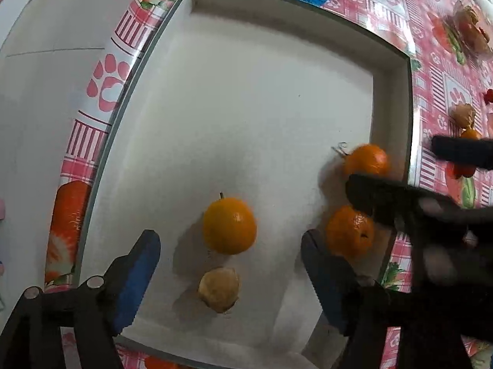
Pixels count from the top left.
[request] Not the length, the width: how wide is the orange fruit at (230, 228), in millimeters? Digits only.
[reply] 32
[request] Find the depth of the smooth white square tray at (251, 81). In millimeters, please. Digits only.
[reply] 178
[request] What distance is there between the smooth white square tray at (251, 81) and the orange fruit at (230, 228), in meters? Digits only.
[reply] 0.114
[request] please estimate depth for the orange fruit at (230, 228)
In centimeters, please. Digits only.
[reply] 13.5
